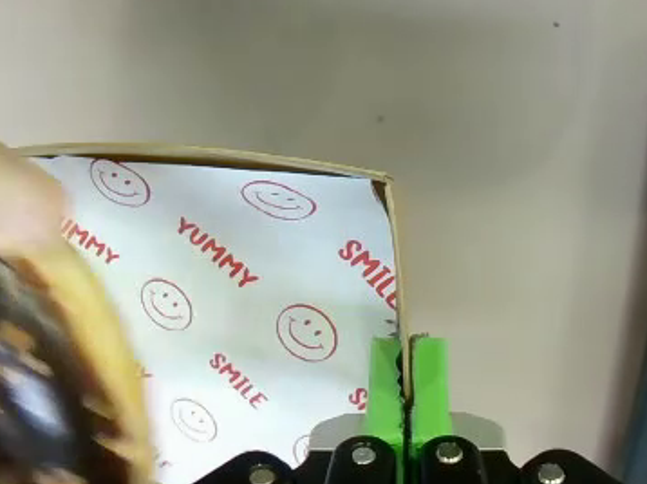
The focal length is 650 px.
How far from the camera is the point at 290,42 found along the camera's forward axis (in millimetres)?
325

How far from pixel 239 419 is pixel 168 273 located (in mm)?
46

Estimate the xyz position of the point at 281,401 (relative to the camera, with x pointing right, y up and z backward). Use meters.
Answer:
(-0.012, -0.042, -0.171)

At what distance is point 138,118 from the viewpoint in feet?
1.168

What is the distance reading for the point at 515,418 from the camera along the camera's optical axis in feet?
1.220

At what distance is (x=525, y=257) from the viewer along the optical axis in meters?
0.338

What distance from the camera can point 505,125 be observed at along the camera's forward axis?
317mm

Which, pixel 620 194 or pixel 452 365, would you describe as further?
pixel 452 365

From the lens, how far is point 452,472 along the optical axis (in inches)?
3.96

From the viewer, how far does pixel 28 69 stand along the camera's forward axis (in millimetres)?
361

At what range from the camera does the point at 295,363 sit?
16.5 cm

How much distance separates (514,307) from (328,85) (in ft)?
0.513

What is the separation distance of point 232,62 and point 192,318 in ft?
0.667

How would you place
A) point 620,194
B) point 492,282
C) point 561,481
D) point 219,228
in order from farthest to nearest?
point 492,282 > point 620,194 > point 219,228 > point 561,481

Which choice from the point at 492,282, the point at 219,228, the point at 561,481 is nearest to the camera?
the point at 561,481

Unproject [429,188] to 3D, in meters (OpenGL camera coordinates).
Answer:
(0.055, 0.027, -0.336)

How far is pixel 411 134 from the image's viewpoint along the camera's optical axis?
1.079 feet

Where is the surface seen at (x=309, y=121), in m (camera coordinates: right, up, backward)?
(-0.008, 0.062, -0.337)

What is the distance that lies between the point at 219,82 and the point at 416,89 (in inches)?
4.12

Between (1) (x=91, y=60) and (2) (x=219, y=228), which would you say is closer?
(2) (x=219, y=228)

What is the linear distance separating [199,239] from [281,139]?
196 mm

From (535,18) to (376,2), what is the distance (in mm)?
79

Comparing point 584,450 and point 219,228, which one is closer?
point 219,228
